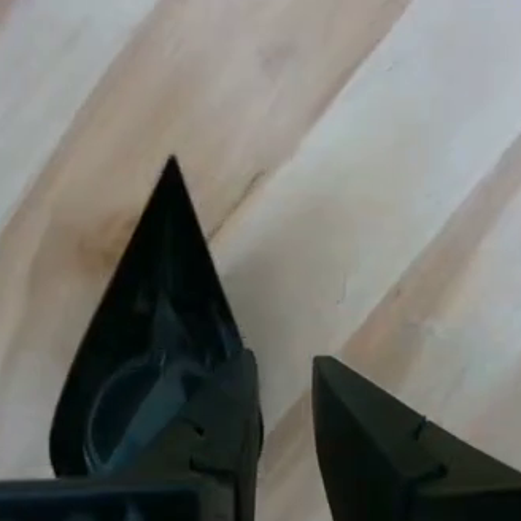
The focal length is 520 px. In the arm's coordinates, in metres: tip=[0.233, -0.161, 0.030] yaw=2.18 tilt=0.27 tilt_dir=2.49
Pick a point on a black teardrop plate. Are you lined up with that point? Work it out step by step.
Black teardrop plate: at (148, 297)
Where the gripper would land: (242, 314)
Error right in the image ≈ -0.027 m
Error up in the image ≈ 0.009 m
Image right, in the arm's axes = (cos(yaw), sin(yaw)) = (cos(2.18), sin(2.18)) = (-0.572, 0.820)
Image up, in the arm's axes = (-sin(yaw), cos(yaw)) = (-0.820, -0.572)
Move = error right × image right + error up × image up = -0.027 × (-0.572, 0.820) + 0.009 × (-0.820, -0.572) = (0.008, -0.027) m
Goal = tip + move = (0.233, -0.161) + (0.008, -0.027) = (0.241, -0.188) m
Length of the move = √(0.008² + (-0.027)²) = 0.028 m
Lined up (within 0.02 m)? 0.028 ≥ 0.02, so no
